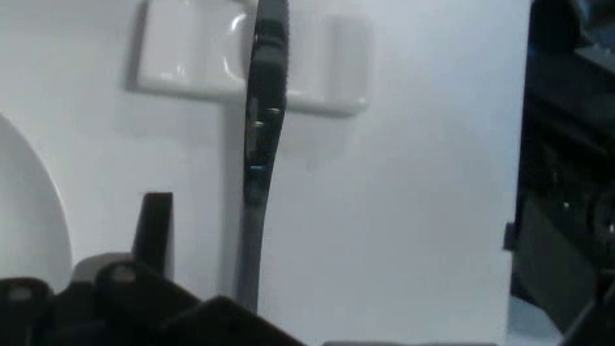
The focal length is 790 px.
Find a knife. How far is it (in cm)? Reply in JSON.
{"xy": [269, 48], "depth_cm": 33.4}
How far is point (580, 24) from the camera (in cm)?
69.3
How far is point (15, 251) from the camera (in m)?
0.33
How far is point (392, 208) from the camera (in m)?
0.36
